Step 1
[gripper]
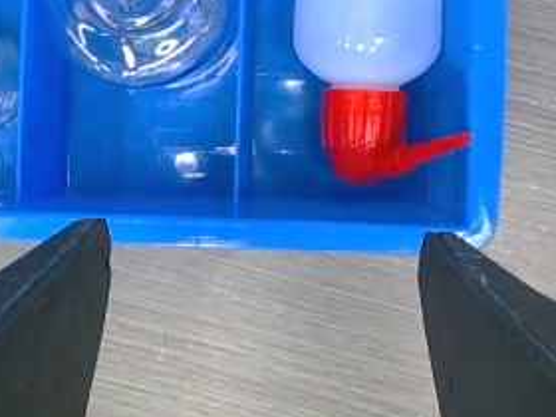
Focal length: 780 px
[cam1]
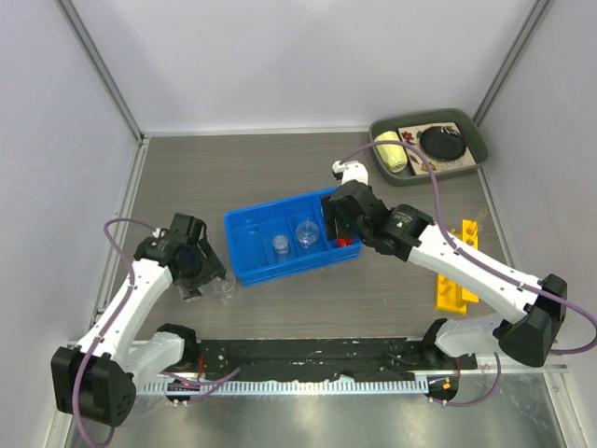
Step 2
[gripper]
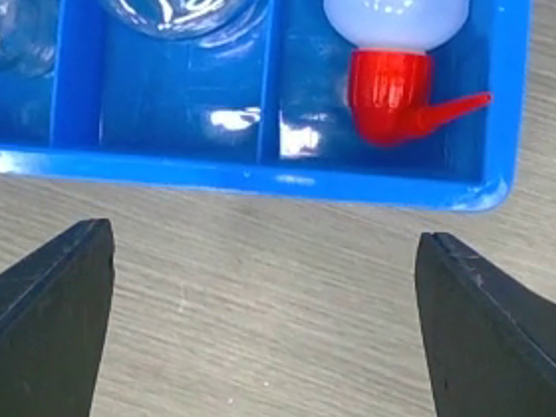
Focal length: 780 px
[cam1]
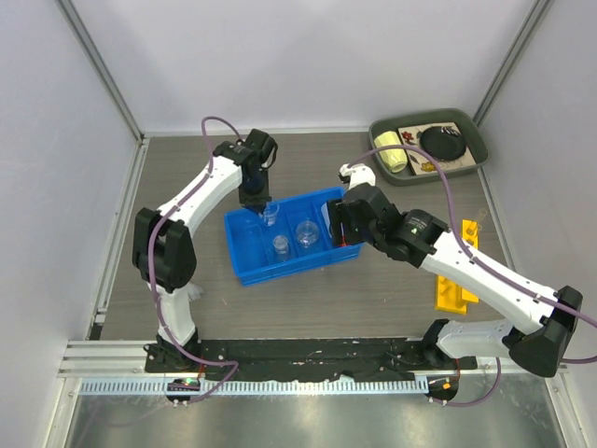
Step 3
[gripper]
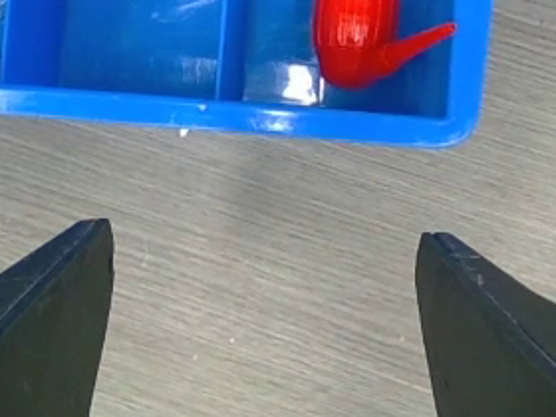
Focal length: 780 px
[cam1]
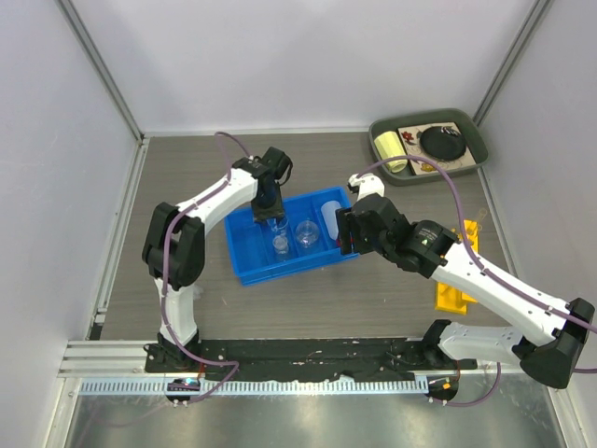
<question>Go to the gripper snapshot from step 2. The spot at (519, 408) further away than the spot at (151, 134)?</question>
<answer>No.</answer>
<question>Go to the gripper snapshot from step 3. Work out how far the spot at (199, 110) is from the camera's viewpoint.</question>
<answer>Roughly 26.2 cm.</answer>
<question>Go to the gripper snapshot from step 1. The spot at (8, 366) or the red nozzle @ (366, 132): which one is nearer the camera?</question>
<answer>The spot at (8, 366).</answer>
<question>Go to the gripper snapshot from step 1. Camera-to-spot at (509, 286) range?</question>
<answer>Roughly 11.2 cm.</answer>
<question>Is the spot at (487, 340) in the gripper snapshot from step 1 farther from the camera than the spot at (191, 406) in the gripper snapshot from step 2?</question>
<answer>No.</answer>
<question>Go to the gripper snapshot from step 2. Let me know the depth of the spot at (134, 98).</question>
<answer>Roughly 36.1 cm.</answer>
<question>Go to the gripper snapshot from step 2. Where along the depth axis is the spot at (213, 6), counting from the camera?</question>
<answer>Roughly 30.2 cm.</answer>
